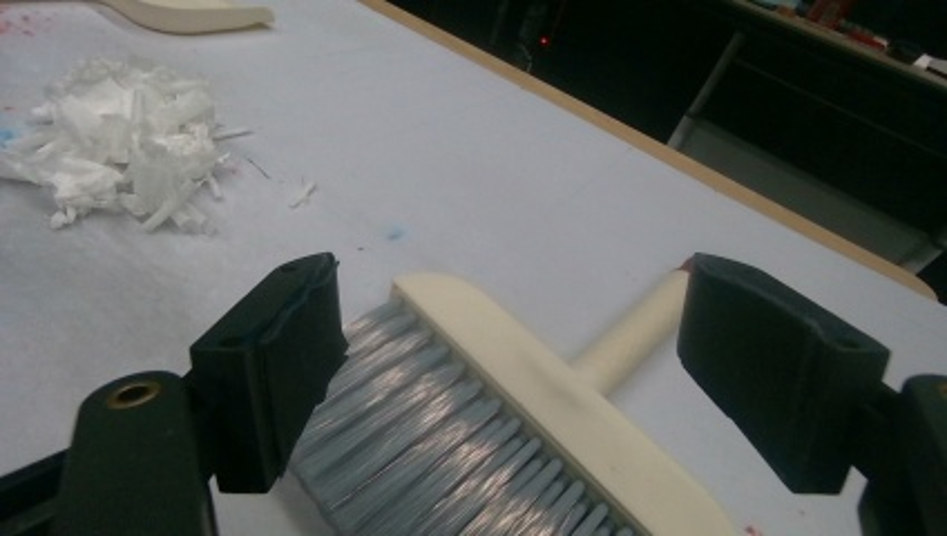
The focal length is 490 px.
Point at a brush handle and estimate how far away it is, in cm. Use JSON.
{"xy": [642, 329], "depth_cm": 24.9}
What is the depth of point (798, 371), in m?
0.071
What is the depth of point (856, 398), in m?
0.066
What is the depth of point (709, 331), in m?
0.090
